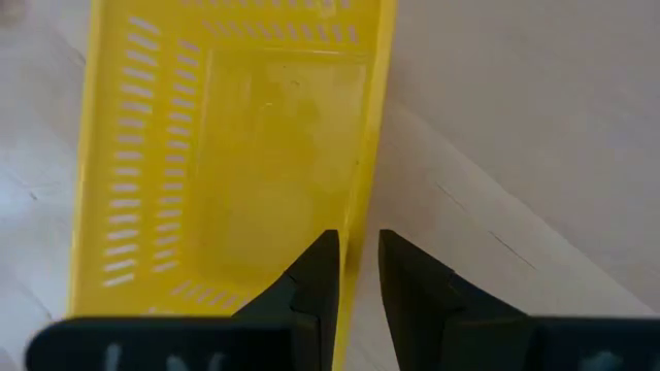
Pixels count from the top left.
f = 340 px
Question: Point (473, 292) vs point (489, 66), which is nearer the lens?
1. point (473, 292)
2. point (489, 66)
Answer: 1

Question: Point (75, 131) vs point (590, 32), which is nearer the lens?
1. point (590, 32)
2. point (75, 131)
Answer: 1

Question: Point (60, 208) vs point (159, 311), which is nearer the lens?
1. point (60, 208)
2. point (159, 311)
Answer: 2

Question: 40 cm — is point (378, 357) closer than that to the camera?
1. Yes
2. No
Answer: 1

